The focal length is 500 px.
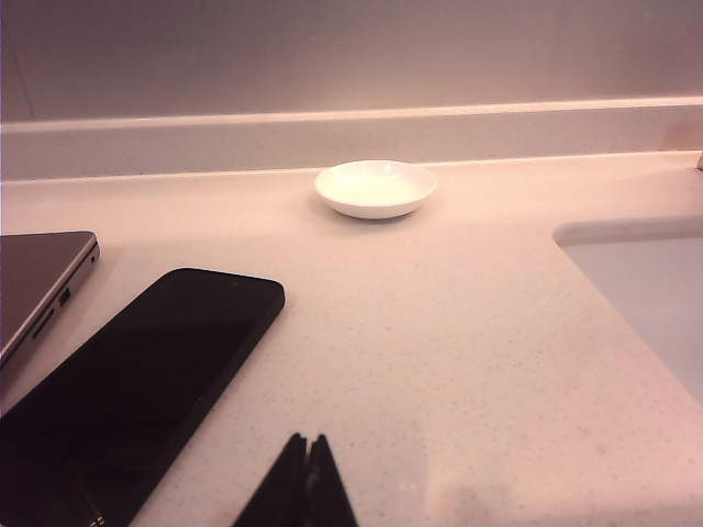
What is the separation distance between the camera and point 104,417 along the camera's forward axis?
21.4 centimetres

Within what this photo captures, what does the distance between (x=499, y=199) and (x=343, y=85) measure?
187 millimetres

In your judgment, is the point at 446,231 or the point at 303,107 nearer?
the point at 446,231

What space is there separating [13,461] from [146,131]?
1.150 feet

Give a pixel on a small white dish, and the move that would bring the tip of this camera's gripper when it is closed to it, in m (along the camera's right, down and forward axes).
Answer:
(377,188), offset (0.026, -0.102, 0.345)

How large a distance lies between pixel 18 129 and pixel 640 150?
2.032 ft

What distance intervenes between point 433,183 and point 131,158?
11.52 inches

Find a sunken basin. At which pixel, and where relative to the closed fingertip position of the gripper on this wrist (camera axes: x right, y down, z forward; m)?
[648, 286], offset (0.194, -0.022, 0.224)

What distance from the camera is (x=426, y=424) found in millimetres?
221

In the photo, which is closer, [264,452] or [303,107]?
[264,452]

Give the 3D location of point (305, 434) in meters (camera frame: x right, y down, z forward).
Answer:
(-0.022, 0.075, 0.216)

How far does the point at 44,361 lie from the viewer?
258 mm

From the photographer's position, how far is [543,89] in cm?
50.9

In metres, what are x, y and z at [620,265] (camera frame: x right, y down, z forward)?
(0.178, 0.002, 0.340)

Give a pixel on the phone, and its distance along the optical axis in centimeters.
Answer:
(143,374), 23.7 centimeters

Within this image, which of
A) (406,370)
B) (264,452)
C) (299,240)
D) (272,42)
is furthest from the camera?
(272,42)

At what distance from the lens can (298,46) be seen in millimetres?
463

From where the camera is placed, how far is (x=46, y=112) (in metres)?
0.469

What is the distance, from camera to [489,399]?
0.766 ft

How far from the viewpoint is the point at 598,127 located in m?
0.516
